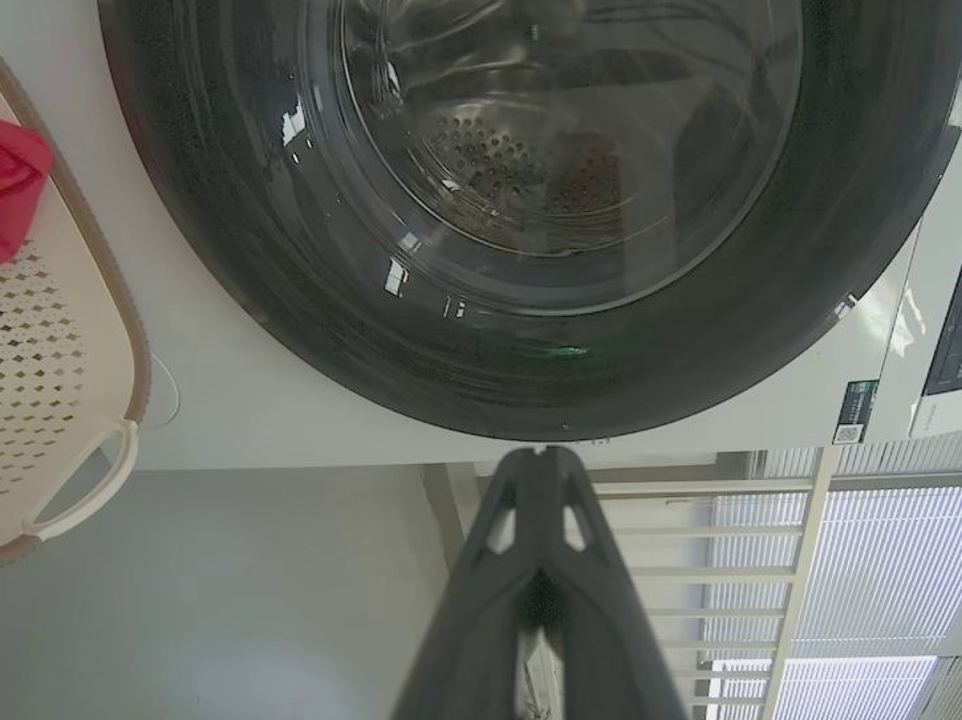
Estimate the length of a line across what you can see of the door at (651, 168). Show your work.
True size ≈ 46.3 cm
Endpoints: (146, 168), (945, 168)
Apparent size = 945 − 146 = 799 px
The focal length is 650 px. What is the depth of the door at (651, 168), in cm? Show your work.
Distance = focal length × true size ÷ apparent size = 650 × 46.3 ÷ 799 = 37.7 cm
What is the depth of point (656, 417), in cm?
46.8
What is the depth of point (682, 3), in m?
0.370
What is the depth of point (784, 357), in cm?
43.7
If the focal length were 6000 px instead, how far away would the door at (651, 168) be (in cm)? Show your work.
Distance = focal length × true size ÷ apparent size = 6000 × 46.3 ÷ 799 = 347.7 cm
